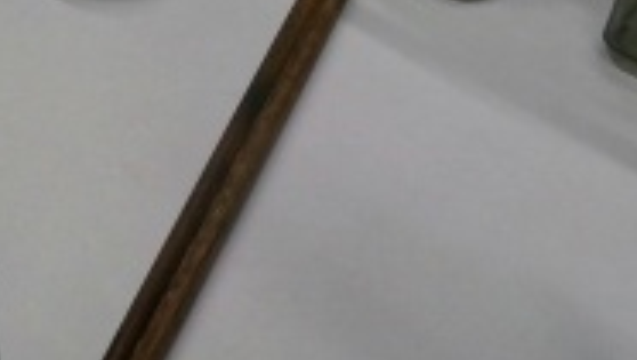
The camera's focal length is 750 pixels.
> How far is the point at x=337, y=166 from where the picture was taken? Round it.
19cm
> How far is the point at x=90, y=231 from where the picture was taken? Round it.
18cm
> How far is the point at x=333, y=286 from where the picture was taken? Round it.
16cm
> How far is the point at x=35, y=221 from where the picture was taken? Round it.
18cm
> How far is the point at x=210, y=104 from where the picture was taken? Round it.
21cm
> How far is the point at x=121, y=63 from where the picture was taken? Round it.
22cm
